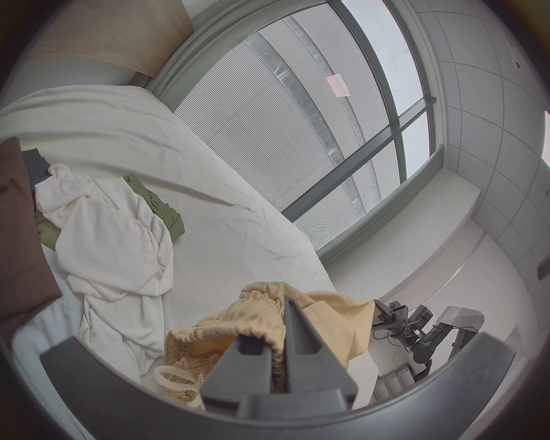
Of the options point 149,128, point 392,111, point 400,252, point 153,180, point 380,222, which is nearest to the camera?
point 153,180

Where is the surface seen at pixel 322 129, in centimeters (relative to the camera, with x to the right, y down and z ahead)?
(41.4, -79.2, 113.9)

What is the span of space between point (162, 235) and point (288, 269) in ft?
1.767

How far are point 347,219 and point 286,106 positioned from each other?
1441mm

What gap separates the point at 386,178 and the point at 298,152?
124.1 centimetres

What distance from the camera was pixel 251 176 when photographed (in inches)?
48.48

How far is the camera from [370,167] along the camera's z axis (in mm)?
1404

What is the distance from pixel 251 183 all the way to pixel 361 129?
1.223 meters

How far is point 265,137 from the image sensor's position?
3.509 feet

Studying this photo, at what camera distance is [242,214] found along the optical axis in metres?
0.627

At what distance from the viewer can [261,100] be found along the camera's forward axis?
35.19 inches

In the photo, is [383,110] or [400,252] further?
[400,252]

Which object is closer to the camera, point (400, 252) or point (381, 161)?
point (381, 161)

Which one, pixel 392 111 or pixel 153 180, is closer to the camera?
pixel 153 180

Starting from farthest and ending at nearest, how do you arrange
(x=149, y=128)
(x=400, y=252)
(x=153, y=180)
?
(x=400, y=252), (x=149, y=128), (x=153, y=180)

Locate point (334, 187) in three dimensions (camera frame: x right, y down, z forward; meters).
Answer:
(0.594, -0.324, 1.395)

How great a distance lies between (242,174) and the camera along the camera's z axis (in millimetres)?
1196

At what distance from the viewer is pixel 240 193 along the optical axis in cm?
78.6

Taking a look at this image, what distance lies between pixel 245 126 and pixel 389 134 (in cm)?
145.8

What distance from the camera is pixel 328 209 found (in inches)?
62.79

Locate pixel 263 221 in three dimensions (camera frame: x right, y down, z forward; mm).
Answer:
(-61, 6, 794)

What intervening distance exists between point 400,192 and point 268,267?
2095 millimetres

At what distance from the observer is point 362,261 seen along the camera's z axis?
5.949ft
